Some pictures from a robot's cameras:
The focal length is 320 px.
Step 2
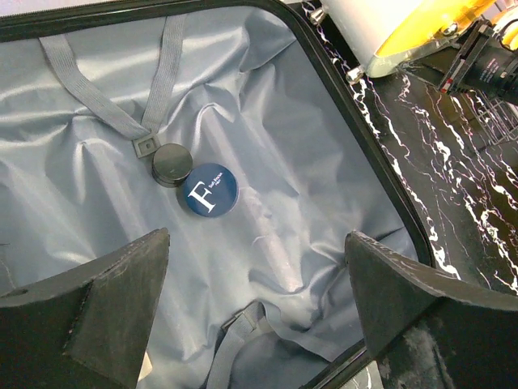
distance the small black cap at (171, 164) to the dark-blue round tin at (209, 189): 0.052 m
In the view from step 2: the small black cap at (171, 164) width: 0.044 m
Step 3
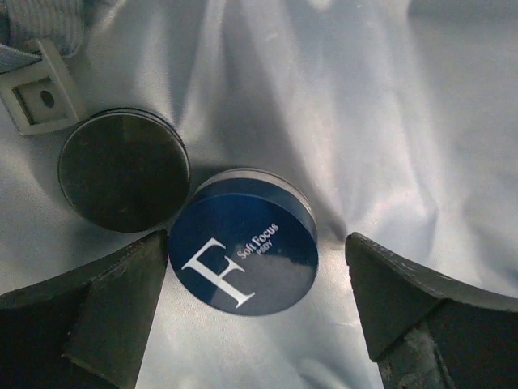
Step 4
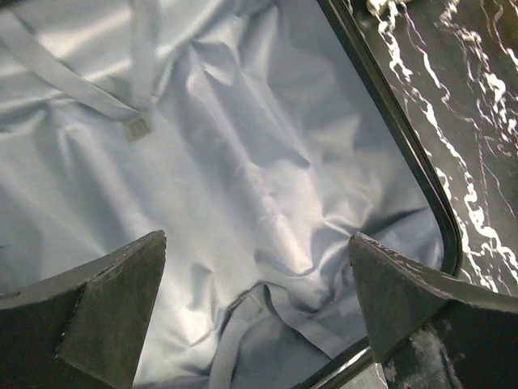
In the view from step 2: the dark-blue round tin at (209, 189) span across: 0.062 m
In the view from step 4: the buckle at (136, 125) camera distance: 0.344 m
